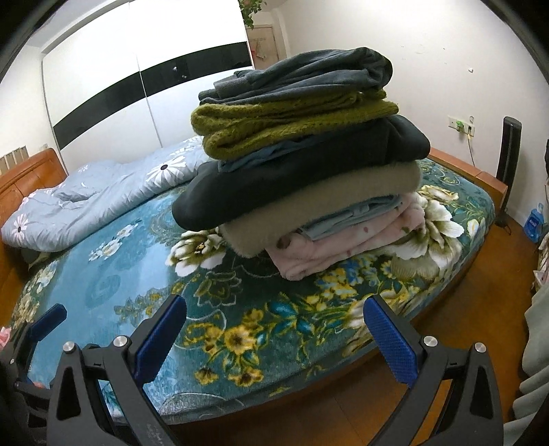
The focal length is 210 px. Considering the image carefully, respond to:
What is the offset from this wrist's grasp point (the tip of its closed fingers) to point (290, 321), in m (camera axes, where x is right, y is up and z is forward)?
(0.023, -0.078, 0.139)

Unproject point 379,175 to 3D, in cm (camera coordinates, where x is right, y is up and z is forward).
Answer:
(14.9, 8.5, 26.1)

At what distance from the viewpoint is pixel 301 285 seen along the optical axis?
1.007 ft

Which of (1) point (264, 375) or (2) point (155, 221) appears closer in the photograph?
(1) point (264, 375)

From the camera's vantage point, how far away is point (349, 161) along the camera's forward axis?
0.244 m

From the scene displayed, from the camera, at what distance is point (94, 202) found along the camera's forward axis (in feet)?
2.351

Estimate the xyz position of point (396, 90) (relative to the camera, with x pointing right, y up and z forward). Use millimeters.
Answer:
(1083, 1279, 1288)

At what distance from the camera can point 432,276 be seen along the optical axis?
27.2 centimetres

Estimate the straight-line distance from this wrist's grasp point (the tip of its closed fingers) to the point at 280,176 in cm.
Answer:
14.9

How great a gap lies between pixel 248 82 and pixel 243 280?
11.30 inches

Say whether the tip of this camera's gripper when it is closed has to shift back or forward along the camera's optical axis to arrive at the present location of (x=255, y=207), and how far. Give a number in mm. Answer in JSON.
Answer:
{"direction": "forward", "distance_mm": 128}

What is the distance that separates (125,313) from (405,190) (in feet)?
1.773

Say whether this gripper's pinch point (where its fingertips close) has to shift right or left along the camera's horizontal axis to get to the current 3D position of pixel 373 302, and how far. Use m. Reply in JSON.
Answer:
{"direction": "right", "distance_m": 0.052}

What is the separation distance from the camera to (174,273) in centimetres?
37.8

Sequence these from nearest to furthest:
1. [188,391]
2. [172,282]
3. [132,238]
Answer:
[188,391], [172,282], [132,238]

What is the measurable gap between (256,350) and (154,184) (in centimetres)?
70.5

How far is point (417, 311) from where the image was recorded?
28.7cm

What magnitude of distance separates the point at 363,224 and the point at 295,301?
155 millimetres

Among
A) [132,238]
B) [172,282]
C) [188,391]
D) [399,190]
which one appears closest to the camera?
[188,391]

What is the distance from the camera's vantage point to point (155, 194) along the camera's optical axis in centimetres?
71.7

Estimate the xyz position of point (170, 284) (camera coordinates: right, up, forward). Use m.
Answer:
(-0.189, -0.090, 0.357)

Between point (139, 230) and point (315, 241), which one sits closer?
point (315, 241)

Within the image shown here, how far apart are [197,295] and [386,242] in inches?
12.86

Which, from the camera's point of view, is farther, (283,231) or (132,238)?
(132,238)

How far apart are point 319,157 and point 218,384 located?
1.013 feet

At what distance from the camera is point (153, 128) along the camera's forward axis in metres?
1.437

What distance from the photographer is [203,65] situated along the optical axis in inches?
51.40
